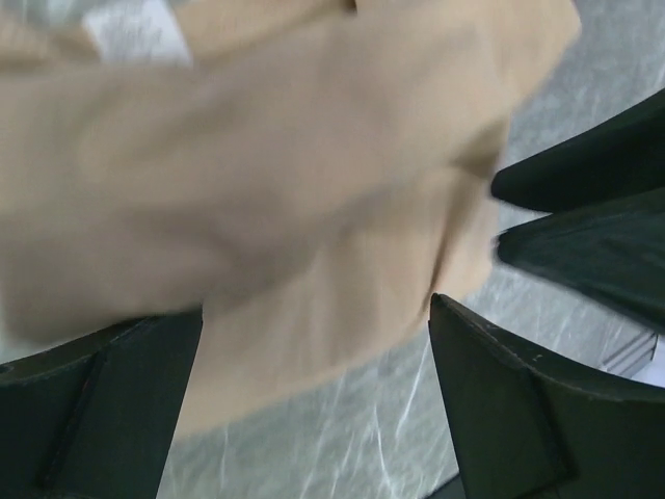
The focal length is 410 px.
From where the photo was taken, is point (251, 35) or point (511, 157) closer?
point (251, 35)

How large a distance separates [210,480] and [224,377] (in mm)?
109

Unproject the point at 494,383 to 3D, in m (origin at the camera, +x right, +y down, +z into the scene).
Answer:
(0.036, 0.029, 0.090)

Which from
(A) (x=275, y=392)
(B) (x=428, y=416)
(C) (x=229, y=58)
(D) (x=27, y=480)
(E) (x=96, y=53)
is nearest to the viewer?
(D) (x=27, y=480)

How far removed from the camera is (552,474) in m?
0.068

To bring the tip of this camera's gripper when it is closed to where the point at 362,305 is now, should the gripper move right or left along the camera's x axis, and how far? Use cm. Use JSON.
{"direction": "right", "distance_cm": 2.2}

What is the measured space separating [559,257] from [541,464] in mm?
88

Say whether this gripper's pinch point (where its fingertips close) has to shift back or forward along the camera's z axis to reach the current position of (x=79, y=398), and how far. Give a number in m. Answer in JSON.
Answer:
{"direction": "back", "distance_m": 0.073}

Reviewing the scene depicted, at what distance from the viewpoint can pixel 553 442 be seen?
0.216ft

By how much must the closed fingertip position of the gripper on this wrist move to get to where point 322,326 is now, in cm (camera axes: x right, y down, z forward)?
(0.2, 1.9, 5.3)

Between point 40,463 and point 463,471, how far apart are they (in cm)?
9.8

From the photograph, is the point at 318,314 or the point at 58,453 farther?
the point at 318,314

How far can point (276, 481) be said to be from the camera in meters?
0.276

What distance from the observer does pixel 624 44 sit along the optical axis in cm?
34.3

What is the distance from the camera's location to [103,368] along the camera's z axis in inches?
3.33

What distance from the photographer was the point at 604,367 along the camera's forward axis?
0.557 m

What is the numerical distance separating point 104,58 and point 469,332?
0.532 feet

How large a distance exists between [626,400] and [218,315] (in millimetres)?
143

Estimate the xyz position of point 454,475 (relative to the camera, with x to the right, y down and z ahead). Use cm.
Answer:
(12.7, 22.9, 41.4)

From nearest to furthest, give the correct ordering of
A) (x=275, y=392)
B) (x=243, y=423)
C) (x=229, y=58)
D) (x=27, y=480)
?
1. (x=27, y=480)
2. (x=229, y=58)
3. (x=275, y=392)
4. (x=243, y=423)

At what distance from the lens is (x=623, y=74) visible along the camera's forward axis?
35.7 cm

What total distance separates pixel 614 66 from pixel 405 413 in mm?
344

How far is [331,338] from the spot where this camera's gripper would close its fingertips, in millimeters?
63

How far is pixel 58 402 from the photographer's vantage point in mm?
71

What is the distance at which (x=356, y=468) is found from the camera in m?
0.320

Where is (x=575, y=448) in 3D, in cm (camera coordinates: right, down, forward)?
(3.7, 3.0, 6.1)
